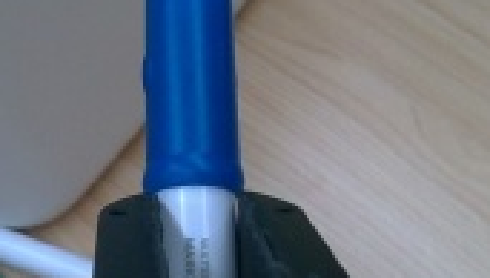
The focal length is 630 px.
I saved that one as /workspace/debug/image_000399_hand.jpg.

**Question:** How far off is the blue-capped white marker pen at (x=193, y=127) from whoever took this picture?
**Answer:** 98 mm

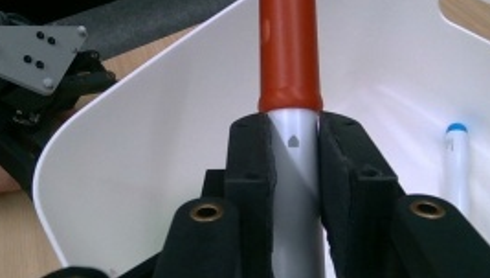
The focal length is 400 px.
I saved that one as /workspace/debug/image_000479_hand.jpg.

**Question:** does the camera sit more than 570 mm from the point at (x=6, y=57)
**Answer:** nope

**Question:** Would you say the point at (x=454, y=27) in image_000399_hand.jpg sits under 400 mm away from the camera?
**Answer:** yep

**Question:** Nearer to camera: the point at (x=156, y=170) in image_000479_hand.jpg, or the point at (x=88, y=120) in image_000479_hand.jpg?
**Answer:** the point at (x=88, y=120) in image_000479_hand.jpg

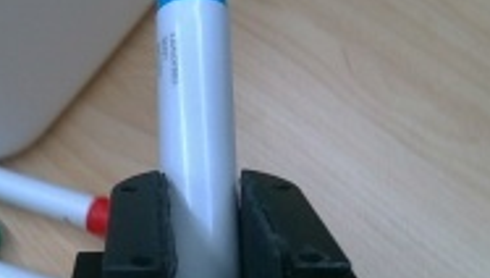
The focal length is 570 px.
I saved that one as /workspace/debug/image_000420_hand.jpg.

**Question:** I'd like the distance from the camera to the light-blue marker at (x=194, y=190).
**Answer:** 97 mm

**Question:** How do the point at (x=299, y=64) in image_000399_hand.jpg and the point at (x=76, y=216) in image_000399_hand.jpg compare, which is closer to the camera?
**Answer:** the point at (x=76, y=216) in image_000399_hand.jpg

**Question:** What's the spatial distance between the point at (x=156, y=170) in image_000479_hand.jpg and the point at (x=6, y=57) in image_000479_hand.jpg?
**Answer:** 108 mm

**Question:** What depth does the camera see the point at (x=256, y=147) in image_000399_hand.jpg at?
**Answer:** 286 mm

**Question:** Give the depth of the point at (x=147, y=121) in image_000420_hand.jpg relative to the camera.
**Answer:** 274 mm

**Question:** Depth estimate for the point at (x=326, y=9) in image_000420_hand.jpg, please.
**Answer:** 311 mm

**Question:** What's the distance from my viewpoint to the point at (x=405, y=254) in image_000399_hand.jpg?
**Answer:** 253 mm

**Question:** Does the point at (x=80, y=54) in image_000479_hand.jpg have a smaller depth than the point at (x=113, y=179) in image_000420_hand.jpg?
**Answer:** nope

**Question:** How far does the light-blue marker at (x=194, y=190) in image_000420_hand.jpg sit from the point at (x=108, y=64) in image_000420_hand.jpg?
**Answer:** 212 mm

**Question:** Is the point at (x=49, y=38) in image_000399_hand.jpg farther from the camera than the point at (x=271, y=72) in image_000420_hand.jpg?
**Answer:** nope

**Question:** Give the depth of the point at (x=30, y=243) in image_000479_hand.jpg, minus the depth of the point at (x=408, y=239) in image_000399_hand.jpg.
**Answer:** 58 mm

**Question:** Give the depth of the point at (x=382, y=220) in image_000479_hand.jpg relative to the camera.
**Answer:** 73 mm

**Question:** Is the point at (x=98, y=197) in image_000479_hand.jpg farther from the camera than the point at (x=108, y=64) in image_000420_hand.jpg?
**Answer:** nope

